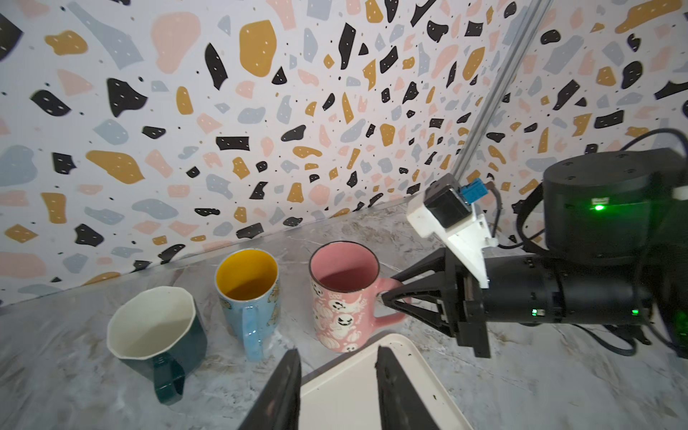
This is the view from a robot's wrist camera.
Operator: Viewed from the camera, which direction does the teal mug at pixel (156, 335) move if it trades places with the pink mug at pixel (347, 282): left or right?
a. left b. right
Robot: b.
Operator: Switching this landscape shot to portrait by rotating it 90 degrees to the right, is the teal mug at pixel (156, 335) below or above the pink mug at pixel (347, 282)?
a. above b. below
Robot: a.
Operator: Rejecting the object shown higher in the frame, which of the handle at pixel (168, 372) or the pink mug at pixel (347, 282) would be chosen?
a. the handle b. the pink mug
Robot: a.
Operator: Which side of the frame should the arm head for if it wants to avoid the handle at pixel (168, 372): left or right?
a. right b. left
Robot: a.
